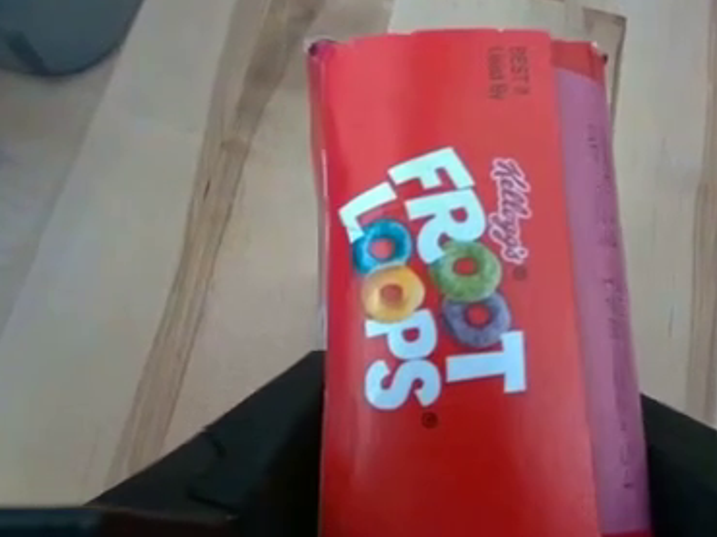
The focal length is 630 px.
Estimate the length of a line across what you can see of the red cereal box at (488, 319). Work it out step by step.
True size: about 3.2 cm
Endpoints: (327, 323), (606, 317)
Size in pixels = sqrt((606 - 327)^2 + (323 - 317)^2) = 279 px
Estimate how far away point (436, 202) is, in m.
0.073
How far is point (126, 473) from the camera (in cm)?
17.8
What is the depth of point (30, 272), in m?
0.193
